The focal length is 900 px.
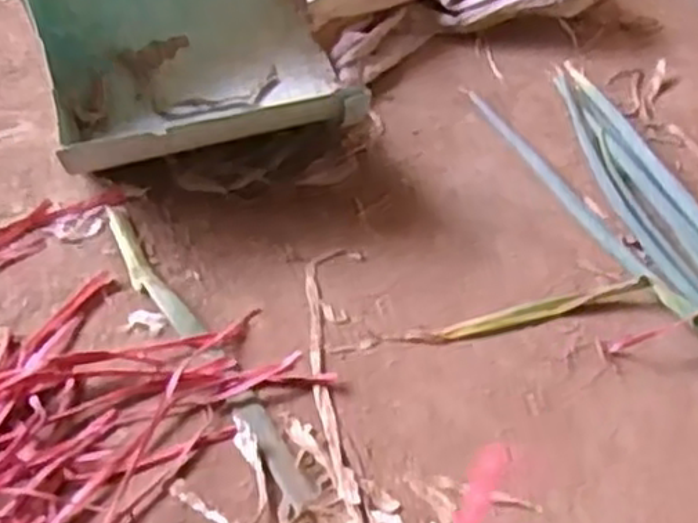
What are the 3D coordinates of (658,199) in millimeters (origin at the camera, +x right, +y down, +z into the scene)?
(379, -75, 1087)

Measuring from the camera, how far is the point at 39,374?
898 millimetres

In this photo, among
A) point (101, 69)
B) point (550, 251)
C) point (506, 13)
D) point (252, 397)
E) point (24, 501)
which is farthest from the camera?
point (506, 13)

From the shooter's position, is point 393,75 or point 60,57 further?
point 393,75

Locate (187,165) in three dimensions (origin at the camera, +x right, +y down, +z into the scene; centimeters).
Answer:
(-19.6, -11.7, 110.2)

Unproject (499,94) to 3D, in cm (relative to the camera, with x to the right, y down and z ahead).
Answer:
(21.0, -23.2, 124.5)

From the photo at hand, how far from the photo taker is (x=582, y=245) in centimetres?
105.3

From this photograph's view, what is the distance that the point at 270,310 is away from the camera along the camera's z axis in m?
0.968

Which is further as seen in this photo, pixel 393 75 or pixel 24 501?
pixel 393 75

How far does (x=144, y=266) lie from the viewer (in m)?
1.003

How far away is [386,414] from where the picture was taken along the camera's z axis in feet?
2.945

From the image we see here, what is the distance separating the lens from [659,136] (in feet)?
3.917

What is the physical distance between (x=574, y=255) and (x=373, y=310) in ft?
0.837

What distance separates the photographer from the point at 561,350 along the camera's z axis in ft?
3.133

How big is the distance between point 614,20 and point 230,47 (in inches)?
23.09

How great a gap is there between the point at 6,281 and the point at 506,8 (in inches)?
30.35

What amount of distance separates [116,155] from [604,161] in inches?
23.56

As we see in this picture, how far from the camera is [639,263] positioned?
40.48 inches

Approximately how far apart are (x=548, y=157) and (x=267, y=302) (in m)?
0.431

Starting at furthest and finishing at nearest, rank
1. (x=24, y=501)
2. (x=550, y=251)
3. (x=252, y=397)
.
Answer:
(x=550, y=251), (x=252, y=397), (x=24, y=501)

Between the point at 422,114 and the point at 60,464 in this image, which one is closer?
the point at 60,464

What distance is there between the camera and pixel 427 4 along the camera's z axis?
1.328m

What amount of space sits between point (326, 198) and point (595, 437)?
42.1 cm
